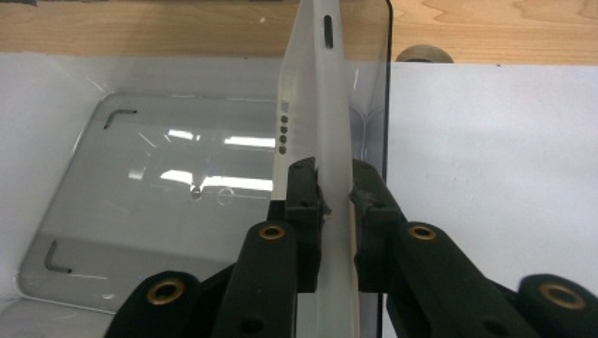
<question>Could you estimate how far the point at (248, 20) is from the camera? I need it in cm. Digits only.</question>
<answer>29.3</answer>
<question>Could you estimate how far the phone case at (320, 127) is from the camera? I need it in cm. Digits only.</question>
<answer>9.6</answer>
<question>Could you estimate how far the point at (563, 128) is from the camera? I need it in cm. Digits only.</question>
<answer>20.7</answer>
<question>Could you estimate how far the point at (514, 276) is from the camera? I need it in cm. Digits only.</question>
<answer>17.5</answer>
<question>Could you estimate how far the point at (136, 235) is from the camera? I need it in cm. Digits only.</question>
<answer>20.8</answer>
